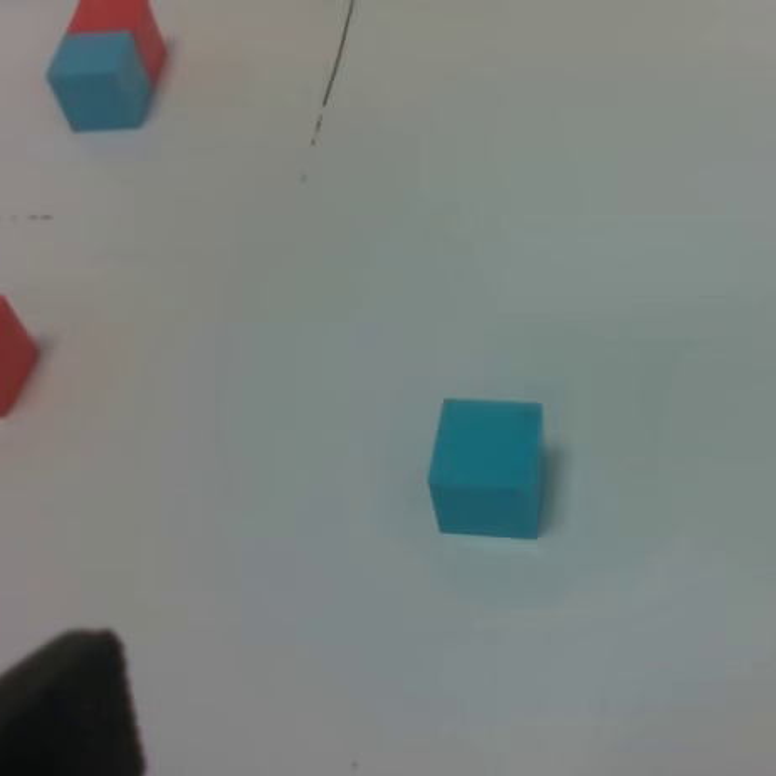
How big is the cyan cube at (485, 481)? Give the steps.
Physical size ≈ 5.4 cm
Opposite edges: (482, 536), (490, 400)
Apparent size = √((490 - 482)² + (536 - 400)²) = 136 px
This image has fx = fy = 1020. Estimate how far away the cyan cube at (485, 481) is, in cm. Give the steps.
Distance = focal length · physical size / apparent size = 1020 · 5.4 / 136 = 40.5 cm
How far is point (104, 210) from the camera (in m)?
0.542
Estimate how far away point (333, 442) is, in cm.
44.3
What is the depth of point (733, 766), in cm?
35.1
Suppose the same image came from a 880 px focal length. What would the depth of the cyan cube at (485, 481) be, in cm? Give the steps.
Distance = focal length · physical size / apparent size = 880 · 5.4 / 136 = 34.9 cm
